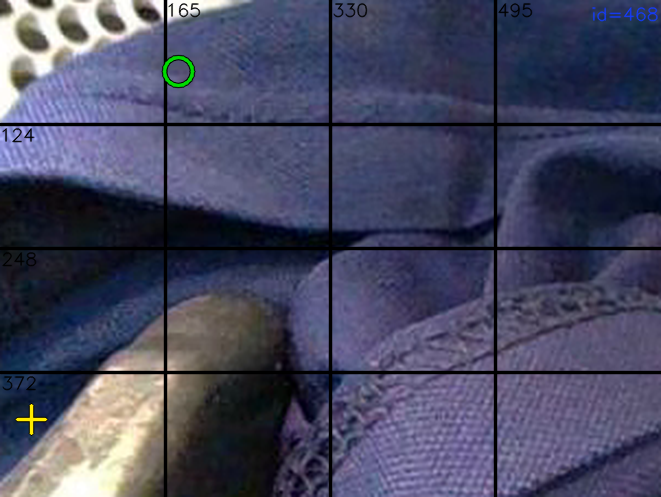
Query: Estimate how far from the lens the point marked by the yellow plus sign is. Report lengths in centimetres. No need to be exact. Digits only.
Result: 9
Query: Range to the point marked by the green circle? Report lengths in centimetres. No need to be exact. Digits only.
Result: 10
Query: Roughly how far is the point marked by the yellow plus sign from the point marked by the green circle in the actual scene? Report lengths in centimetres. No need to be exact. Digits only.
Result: 4
